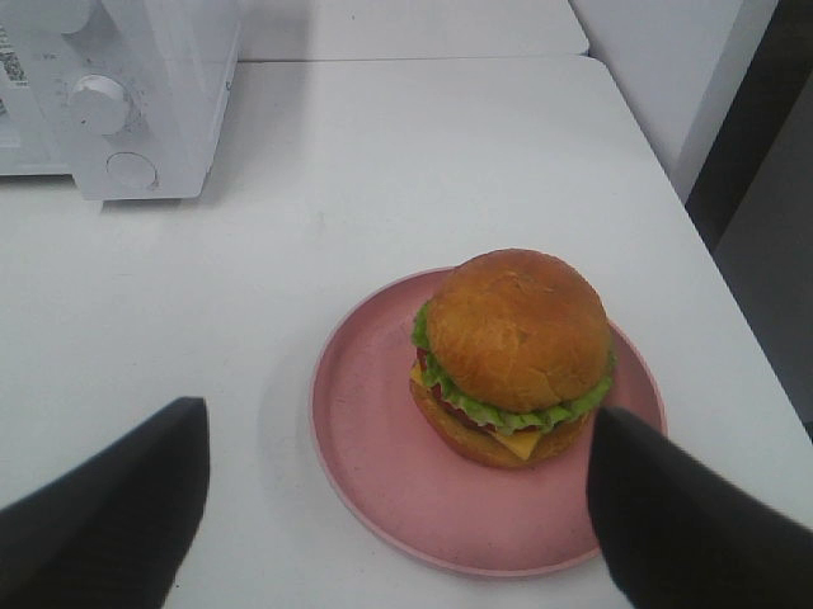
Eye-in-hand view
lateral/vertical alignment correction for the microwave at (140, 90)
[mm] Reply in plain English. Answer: The sideways and vertical offset from the gripper's axis to the microwave at (140, 90) is 175 mm to the left and 38 mm up.
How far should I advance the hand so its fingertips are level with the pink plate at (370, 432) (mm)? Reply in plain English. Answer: To be level with the pink plate at (370, 432), the gripper must still advance 220 mm.
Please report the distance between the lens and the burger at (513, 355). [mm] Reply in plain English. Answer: The burger at (513, 355) has a depth from the camera of 315 mm.
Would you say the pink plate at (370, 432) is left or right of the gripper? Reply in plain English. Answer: With respect to the fingers, the pink plate at (370, 432) is located on the left.
